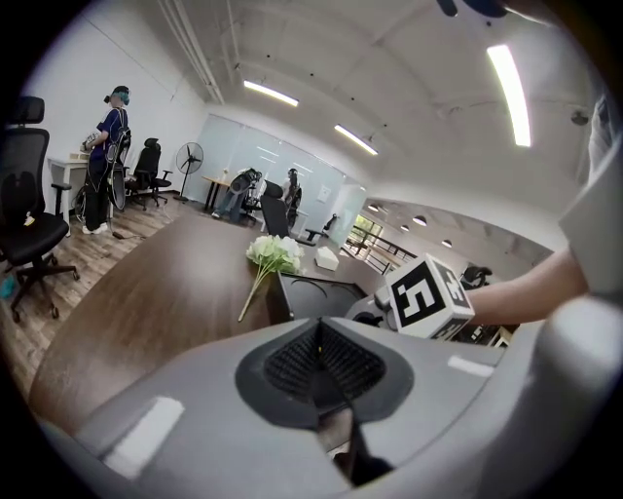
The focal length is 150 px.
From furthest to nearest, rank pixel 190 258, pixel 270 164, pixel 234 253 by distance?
pixel 270 164 > pixel 234 253 > pixel 190 258

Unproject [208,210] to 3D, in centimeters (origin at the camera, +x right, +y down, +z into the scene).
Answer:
(-242.0, -87.1, 289.7)

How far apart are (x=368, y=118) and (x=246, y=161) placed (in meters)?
3.041

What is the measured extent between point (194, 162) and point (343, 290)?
4.117 metres

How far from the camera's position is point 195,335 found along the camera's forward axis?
0.539ft

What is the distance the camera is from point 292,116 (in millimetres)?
2998

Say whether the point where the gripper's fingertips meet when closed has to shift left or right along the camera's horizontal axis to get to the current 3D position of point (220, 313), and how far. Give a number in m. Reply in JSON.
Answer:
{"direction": "left", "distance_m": 0.177}

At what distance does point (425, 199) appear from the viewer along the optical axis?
280.9 centimetres

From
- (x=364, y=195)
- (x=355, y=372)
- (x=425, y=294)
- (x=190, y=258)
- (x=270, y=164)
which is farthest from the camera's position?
(x=364, y=195)

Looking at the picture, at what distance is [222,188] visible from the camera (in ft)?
10.225

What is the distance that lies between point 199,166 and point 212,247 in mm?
3698

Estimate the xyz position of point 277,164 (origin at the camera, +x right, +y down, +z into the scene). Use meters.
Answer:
(-0.919, -2.132, 3.381)

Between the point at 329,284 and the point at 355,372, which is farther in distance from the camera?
the point at 329,284

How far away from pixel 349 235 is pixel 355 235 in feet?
0.753

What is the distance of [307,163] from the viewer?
3599 millimetres

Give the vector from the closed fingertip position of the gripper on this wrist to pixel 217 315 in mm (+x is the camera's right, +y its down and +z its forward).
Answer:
(-179, 66, 109)

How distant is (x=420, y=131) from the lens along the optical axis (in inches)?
83.99

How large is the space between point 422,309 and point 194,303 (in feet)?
1.104

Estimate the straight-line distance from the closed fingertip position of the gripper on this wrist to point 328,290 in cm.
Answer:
23.3

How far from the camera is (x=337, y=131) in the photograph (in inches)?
134.62

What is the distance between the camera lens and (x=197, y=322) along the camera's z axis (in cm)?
18.6

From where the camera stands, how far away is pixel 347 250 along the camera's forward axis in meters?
4.712

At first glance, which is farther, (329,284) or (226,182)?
(226,182)

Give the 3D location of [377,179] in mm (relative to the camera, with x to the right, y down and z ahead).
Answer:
(2014, -2173, 4222)

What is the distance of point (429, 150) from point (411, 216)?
2039 millimetres

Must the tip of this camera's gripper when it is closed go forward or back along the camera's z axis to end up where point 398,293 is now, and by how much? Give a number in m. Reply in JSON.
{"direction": "forward", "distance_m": 0.033}

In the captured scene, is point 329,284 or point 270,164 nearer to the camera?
point 329,284
